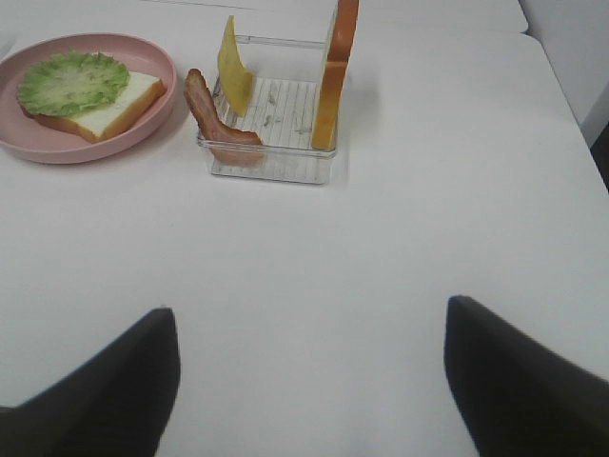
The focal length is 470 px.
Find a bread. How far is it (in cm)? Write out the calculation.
Pixel: (102, 123)
Edges: (63, 131), (163, 85)
Apparent span = √((163 - 63)² + (131 - 85)²) = 110 px
Actual span ≈ 11.4 cm
Depth = focal length × actual span / apparent span = 470 × 11.4 / 110 = 48.7 cm
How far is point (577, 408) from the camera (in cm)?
7.0
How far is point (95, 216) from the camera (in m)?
0.43
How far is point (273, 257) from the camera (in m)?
0.41
